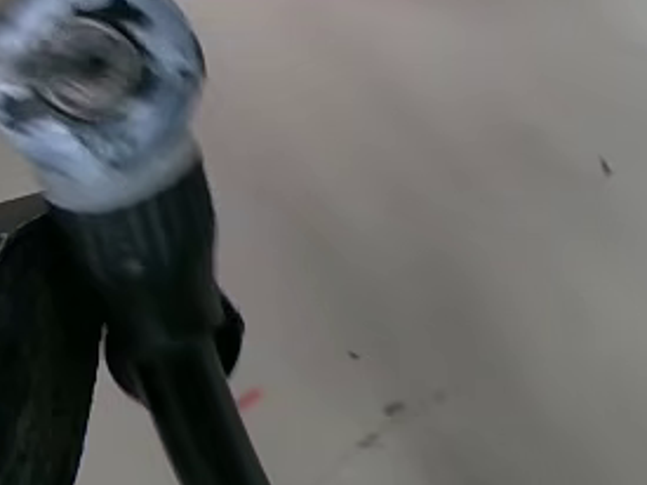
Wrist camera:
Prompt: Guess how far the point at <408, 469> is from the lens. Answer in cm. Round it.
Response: 19 cm from the camera.

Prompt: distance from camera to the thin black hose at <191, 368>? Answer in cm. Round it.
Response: Approximately 9 cm.

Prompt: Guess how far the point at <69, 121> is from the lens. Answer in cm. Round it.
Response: The depth is 8 cm.

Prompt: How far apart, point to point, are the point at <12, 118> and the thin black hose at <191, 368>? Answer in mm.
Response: Straight line: 28 mm.

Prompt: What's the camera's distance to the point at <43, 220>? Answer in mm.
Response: Estimated at 82 mm.

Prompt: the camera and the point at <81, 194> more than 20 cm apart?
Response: no

